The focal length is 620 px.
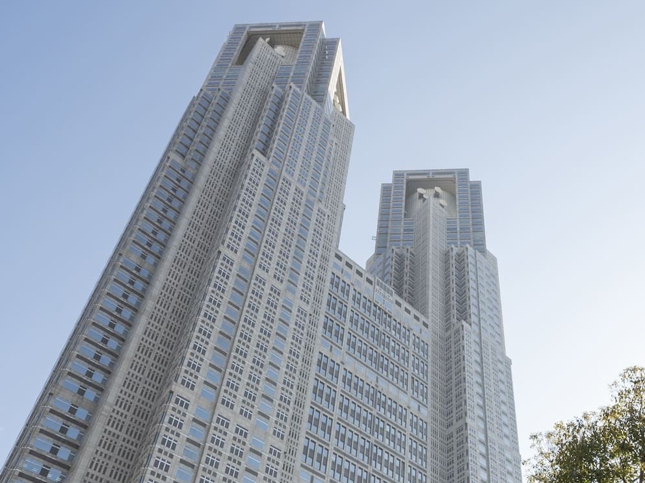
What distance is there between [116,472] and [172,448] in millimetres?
9049

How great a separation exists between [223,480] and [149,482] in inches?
384

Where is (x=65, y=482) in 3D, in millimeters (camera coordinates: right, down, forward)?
(-31747, 29761, 75586)

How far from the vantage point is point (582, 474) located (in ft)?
103

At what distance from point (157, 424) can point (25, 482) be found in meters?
16.7

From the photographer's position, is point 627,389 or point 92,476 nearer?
point 627,389

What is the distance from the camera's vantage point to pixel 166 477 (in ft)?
241

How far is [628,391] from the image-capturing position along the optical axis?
33.7 metres

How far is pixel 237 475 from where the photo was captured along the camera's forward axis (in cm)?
7918

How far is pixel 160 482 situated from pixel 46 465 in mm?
15736

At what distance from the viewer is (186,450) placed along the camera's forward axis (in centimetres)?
7717

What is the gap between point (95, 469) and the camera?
76982 mm

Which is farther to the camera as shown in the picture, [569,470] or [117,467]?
[117,467]

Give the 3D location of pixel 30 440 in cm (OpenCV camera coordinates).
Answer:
(-3673, 2513, 7694)

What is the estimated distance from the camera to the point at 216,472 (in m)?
77.3

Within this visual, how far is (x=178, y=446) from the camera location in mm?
76569

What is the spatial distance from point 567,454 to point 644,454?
375cm

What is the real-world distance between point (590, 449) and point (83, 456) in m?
64.3

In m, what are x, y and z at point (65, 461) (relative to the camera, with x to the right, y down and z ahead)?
(-32.57, 28.05, 77.74)

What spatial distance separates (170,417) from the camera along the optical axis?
3062 inches
